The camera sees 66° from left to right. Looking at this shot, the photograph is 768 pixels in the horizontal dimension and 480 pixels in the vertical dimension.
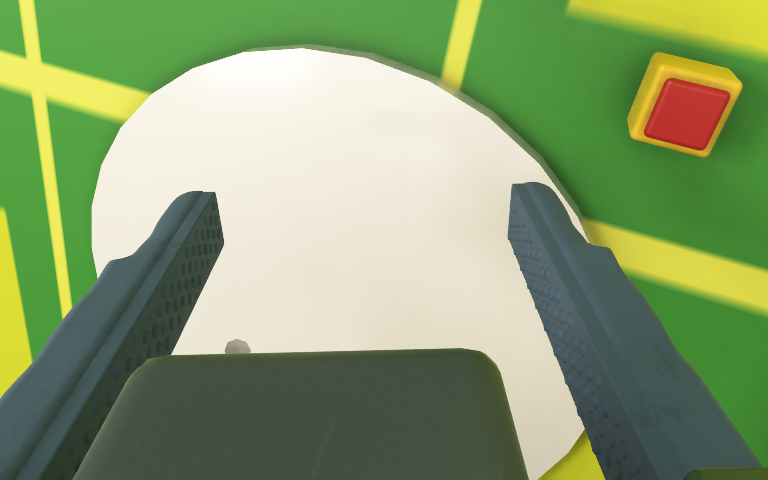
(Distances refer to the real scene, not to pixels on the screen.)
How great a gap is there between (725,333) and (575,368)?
0.190m

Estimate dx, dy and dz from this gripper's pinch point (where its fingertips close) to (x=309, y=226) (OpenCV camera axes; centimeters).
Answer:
(-2.9, 0.1, 10.5)

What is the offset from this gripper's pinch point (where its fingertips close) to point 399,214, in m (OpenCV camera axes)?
(0.012, -0.004, 0.089)

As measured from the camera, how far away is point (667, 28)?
21.3 cm

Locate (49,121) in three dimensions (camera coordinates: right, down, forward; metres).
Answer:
(-0.176, -0.062, 0.314)

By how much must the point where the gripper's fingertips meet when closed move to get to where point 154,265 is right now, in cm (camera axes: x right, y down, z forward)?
(-4.4, 1.3, -4.0)

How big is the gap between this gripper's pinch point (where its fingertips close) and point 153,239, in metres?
0.057

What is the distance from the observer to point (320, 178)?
0.261 metres

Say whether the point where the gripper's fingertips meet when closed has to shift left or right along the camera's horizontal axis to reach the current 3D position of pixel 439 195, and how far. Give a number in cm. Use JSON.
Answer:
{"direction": "right", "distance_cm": 2.9}

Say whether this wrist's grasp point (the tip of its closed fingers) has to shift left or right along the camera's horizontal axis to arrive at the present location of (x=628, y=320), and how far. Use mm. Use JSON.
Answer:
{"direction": "right", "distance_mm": 49}

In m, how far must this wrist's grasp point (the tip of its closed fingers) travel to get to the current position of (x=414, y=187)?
0.085

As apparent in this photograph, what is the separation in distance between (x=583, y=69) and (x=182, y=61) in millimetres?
176

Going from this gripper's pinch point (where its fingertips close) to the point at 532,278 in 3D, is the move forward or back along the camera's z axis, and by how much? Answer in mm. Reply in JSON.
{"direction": "back", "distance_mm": 26}

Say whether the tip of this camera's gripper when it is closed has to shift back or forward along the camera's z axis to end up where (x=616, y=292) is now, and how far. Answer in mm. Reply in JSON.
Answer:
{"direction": "back", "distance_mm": 55}

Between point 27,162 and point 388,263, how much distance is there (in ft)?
0.709

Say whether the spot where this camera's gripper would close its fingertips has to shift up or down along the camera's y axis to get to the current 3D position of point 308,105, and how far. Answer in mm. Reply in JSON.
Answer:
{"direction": "up", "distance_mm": 49}

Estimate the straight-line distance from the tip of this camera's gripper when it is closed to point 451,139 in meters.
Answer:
0.086

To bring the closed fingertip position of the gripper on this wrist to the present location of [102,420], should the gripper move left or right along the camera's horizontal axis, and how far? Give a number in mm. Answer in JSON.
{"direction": "left", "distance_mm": 40}

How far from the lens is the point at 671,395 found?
0.089 m

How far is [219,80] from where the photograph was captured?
0.855ft
